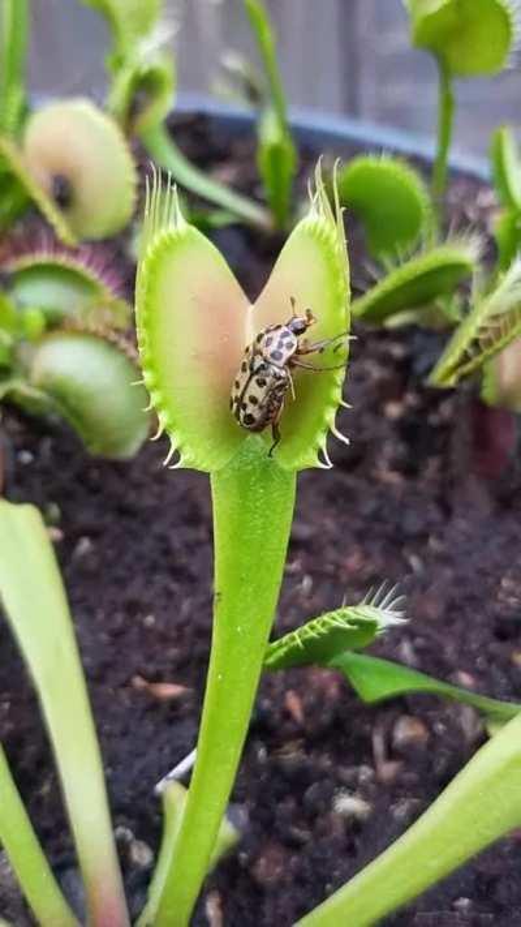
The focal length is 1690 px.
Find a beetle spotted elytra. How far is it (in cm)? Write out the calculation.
Pixel: (274, 373)
Edge pixels: (242, 426), (309, 309)
Size in the image = √((309 - 242)² + (426 - 309)²) = 135 px
Physical size ≈ 1.4 cm
Depth = focal length × physical size / size in the image = 1690 × 1.4 / 135 = 17.5 cm
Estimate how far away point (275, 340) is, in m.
0.175
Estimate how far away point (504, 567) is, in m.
0.254
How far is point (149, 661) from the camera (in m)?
0.237
